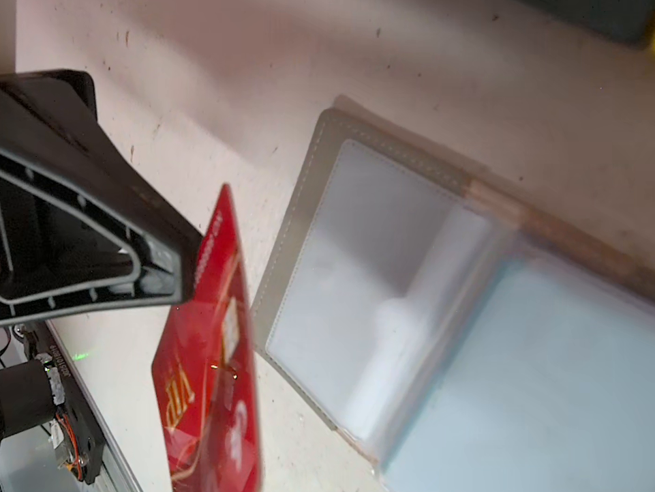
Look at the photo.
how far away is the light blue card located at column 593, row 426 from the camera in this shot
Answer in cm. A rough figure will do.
13 cm.
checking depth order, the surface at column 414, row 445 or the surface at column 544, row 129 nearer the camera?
The surface at column 544, row 129.
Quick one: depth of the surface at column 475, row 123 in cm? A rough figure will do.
15 cm.
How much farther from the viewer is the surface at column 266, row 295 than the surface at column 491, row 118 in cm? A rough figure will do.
6 cm.
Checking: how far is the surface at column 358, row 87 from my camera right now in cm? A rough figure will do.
17 cm.
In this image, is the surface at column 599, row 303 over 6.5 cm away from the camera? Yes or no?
Yes.
